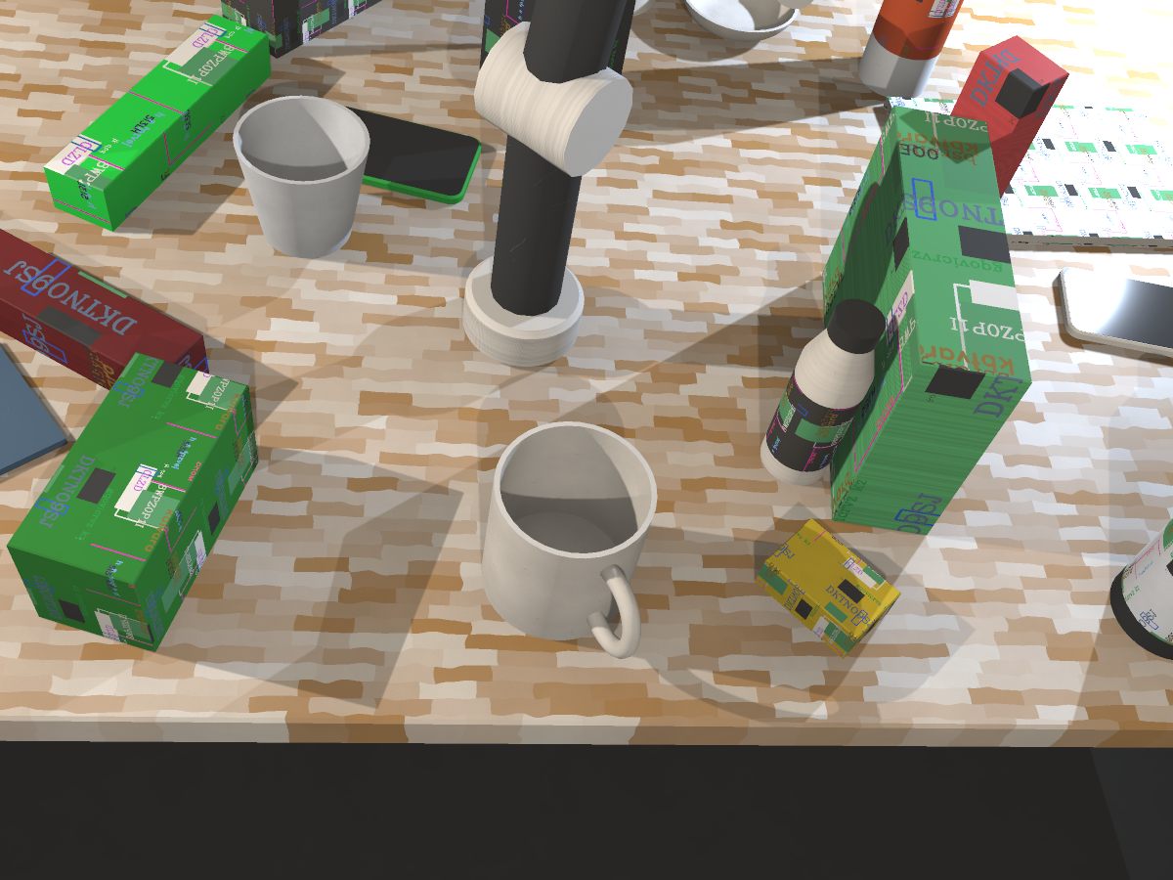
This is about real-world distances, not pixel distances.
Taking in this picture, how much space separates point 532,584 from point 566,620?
0.123 ft

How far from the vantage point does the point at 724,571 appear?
2.373 ft

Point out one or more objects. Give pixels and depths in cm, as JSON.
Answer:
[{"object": "cup", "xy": [303, 154], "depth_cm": 83.2}]

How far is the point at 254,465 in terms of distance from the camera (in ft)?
2.35

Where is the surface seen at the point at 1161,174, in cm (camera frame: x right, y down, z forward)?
(47.7, -22.0, 100.2)

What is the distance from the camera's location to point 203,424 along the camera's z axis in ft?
2.11

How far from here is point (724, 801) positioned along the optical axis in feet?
5.26

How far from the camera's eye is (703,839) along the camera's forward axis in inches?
61.71

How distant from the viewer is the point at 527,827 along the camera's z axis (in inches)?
60.79

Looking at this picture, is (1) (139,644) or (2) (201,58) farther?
(2) (201,58)

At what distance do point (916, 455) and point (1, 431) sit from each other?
53.0 centimetres

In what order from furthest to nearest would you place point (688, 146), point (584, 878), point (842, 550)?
point (584, 878)
point (688, 146)
point (842, 550)

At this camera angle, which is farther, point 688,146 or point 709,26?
point 709,26

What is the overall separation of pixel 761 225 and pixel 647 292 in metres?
0.12

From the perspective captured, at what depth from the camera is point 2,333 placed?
29.57 inches

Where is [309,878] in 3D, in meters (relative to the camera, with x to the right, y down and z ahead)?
(-0.337, 0.533, 1.469)

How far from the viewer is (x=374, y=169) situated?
2.868 feet

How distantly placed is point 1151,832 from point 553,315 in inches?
52.86
